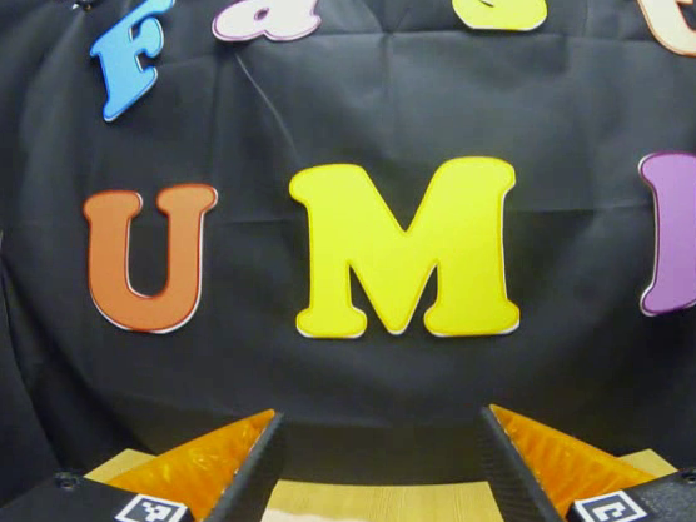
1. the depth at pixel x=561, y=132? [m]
0.515 m.
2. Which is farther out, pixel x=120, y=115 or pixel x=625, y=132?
Pixel x=120, y=115.
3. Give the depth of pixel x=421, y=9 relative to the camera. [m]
0.546 m.
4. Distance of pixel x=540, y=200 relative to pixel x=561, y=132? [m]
0.135 m.
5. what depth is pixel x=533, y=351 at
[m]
0.520 m.
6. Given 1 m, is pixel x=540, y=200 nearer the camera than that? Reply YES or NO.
YES.
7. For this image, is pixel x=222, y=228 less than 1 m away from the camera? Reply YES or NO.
YES.
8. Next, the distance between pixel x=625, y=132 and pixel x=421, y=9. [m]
0.421 m.
